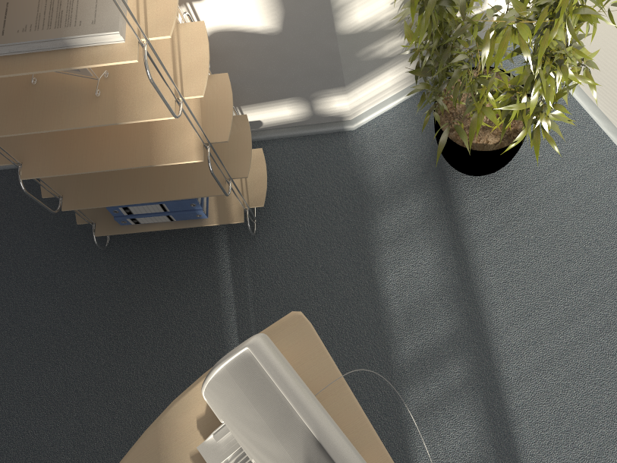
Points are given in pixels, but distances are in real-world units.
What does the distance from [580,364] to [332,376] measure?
1.05 metres

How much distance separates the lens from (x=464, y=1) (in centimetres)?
161

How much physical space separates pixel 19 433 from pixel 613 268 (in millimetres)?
2146

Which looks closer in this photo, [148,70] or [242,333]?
[148,70]

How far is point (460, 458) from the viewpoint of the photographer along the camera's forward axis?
7.09 ft

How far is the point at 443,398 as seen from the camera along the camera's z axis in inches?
87.9

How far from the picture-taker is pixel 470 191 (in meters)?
2.47

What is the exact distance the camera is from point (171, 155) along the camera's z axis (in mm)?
1969

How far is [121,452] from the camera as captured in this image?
233 cm

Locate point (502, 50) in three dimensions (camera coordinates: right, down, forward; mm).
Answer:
(469, -439, 1607)

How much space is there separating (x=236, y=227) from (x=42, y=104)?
930 mm

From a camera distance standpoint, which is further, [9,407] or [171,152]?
[9,407]

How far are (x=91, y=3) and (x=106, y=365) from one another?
4.50 feet

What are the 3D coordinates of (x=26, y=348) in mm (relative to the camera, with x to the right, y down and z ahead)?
(-1025, 424, 2510)

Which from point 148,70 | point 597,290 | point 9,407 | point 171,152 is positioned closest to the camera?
point 148,70

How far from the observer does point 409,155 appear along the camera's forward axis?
2553 mm

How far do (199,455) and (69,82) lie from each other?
1013 millimetres

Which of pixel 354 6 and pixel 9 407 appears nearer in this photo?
pixel 354 6

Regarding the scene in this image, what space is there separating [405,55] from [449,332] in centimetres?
100

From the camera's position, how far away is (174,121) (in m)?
2.01

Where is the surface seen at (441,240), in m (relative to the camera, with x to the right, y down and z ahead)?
(0.48, 0.03, 2.42)

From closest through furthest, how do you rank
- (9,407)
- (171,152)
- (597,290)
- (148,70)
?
(148,70)
(171,152)
(597,290)
(9,407)

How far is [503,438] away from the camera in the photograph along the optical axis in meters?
2.16
